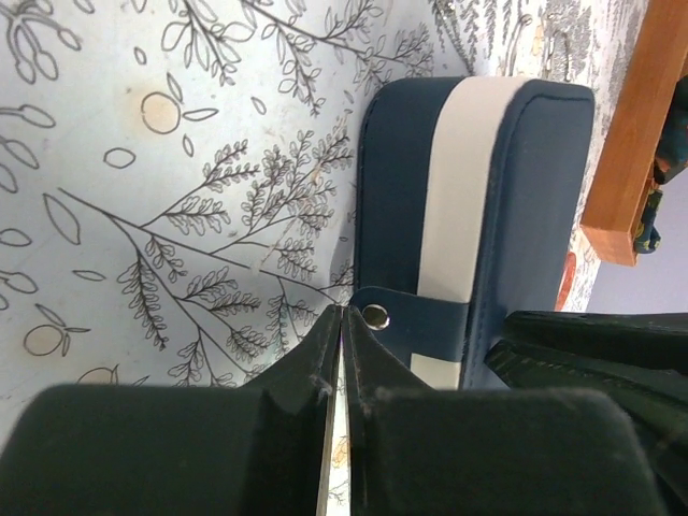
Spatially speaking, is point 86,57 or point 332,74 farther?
point 332,74

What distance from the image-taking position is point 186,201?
103 mm

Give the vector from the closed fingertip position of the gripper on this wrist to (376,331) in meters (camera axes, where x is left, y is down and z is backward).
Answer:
(-0.015, 0.006, -0.005)

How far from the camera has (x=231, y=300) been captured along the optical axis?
4.79 inches

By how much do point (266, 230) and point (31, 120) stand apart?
0.062 meters

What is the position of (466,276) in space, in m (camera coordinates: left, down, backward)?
(-0.037, 0.004, -0.130)

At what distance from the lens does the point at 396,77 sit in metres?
0.154

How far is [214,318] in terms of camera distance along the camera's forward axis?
4.67 inches

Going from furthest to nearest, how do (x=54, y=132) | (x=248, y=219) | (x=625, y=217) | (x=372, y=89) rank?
1. (x=625, y=217)
2. (x=372, y=89)
3. (x=248, y=219)
4. (x=54, y=132)

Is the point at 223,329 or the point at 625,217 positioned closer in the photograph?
the point at 223,329

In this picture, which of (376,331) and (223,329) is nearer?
(223,329)

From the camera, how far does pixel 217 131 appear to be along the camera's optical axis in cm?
10.5

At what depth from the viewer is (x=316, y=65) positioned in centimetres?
12.4

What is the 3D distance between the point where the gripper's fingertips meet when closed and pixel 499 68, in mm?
162

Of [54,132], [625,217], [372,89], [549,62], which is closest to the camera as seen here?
[54,132]

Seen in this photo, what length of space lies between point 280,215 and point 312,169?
1.9 centimetres

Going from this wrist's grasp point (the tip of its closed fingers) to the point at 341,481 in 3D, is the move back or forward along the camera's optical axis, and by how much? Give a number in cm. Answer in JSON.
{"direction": "forward", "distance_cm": 4.9}

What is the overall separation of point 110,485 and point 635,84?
1.935ft

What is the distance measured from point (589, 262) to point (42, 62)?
0.673 metres

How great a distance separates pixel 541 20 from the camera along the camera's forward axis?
0.243 m

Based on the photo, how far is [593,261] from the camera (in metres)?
0.632

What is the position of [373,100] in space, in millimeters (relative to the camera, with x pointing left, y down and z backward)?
(-10, -58, -147)

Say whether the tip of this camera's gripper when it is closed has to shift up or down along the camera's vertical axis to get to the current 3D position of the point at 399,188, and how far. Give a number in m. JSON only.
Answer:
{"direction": "up", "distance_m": 0.043}

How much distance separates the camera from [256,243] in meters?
0.124

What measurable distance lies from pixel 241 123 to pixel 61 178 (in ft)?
0.147

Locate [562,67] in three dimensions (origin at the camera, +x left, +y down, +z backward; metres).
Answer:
(-0.155, -0.140, -0.295)

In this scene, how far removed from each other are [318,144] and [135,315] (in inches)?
2.87
